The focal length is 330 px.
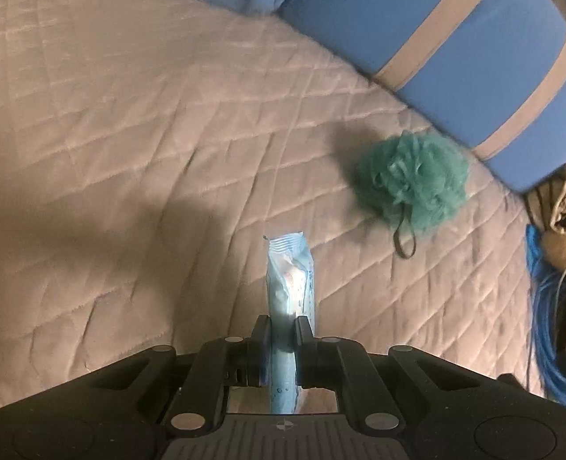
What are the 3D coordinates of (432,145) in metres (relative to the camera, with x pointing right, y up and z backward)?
(0.152, 0.087, -0.303)

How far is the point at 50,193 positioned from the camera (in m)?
0.20

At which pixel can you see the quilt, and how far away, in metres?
[110,153], 0.234 metres

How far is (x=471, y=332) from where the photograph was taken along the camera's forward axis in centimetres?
33.7

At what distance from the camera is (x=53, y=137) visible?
215 millimetres

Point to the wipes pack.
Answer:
[290,281]

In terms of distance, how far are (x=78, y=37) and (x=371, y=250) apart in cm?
39.1

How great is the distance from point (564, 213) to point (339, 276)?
0.54m

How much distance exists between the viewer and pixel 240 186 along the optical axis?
279 millimetres

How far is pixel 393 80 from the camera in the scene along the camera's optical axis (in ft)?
1.39

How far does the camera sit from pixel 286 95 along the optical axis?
0.35 metres

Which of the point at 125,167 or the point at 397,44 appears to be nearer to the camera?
the point at 125,167

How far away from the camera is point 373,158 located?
314 millimetres

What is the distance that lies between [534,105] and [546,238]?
0.26m

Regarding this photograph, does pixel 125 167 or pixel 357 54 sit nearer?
pixel 125 167

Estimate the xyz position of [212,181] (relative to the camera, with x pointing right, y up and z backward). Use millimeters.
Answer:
(-58, 40, -267)

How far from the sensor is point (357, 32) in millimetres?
382

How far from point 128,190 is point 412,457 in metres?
0.24

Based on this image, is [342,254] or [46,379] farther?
[342,254]
